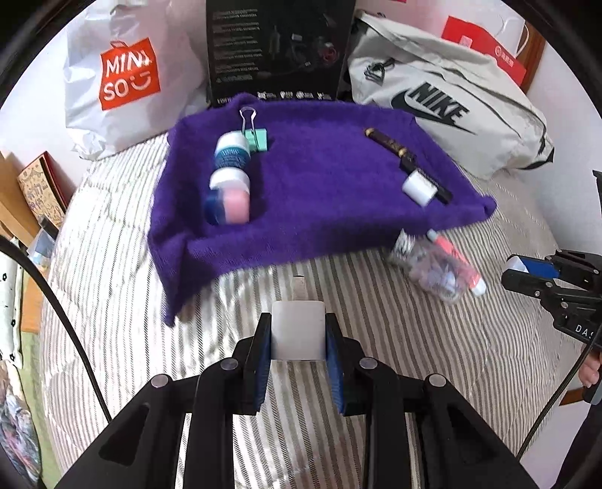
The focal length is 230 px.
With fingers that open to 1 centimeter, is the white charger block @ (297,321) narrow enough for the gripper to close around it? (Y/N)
N

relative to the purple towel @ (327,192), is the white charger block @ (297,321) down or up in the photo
down

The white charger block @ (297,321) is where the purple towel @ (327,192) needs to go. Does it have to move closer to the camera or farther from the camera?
closer

